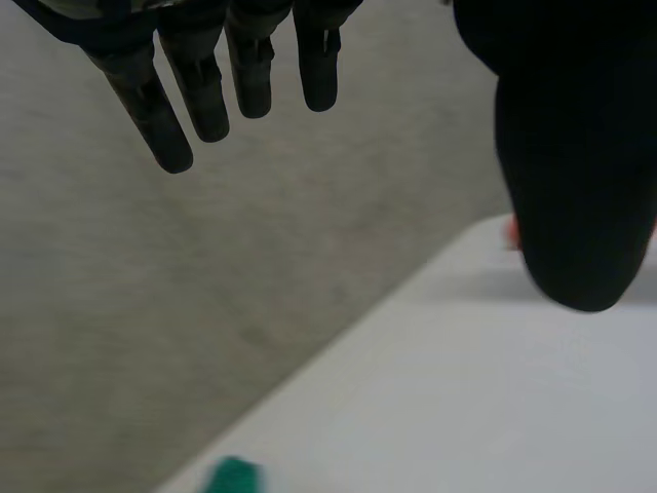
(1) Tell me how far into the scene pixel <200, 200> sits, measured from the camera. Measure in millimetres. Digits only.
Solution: 664
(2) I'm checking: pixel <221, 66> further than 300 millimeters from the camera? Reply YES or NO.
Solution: YES
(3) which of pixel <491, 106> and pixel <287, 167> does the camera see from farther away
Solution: pixel <491, 106>
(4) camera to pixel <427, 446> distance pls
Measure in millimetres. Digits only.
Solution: 403
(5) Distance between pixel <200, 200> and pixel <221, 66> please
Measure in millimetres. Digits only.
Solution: 241
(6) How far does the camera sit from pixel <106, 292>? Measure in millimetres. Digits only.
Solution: 584
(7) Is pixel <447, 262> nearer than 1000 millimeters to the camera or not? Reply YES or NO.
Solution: YES
